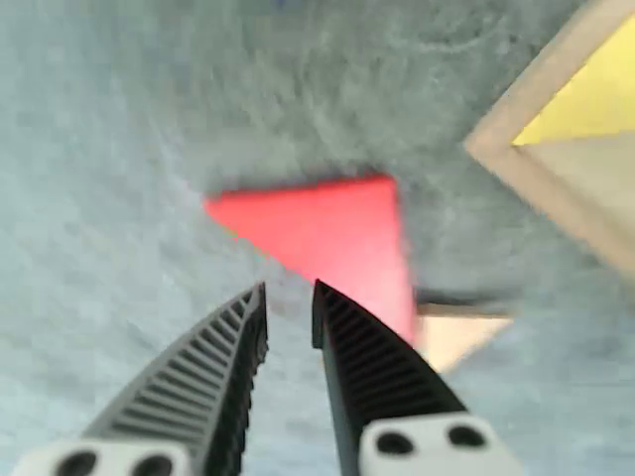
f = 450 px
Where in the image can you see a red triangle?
(332, 239)
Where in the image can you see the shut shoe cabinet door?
Shut shoe cabinet door not found
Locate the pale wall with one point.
Not in the image
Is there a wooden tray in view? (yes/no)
Yes
